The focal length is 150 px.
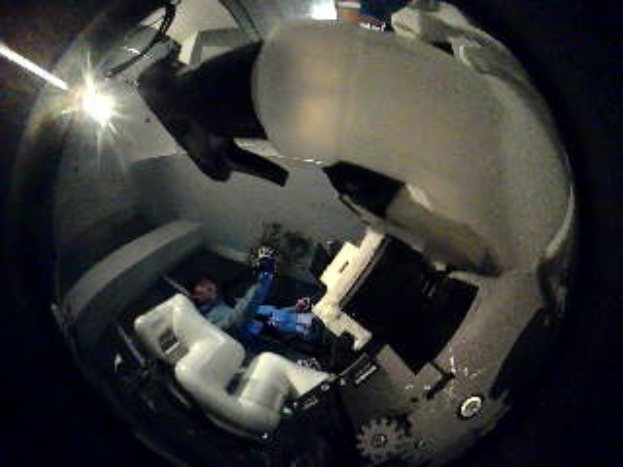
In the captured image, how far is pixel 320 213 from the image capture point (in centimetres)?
171.4

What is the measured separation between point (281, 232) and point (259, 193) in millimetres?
581

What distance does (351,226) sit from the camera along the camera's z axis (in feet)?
5.641

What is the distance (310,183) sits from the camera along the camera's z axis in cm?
156.9

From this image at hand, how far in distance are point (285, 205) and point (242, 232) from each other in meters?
0.867

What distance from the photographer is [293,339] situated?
0.674 m

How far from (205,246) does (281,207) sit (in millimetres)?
1921

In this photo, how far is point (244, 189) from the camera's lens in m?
1.734

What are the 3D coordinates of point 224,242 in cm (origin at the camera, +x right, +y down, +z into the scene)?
(-148.9, 18.6, 227.5)

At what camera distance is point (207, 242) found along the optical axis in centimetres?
238.8

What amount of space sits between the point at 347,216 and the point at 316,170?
0.634m

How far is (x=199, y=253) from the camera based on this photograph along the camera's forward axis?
2.288 m

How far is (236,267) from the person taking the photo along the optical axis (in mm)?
2254

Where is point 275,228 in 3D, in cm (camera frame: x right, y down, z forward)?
(-48.9, -3.7, 193.0)

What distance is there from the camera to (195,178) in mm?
1767

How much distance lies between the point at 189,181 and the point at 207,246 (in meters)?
1.237

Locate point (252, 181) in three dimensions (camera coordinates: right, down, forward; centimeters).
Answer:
(-73.4, -60.8, 166.7)

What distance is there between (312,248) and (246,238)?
1030 mm
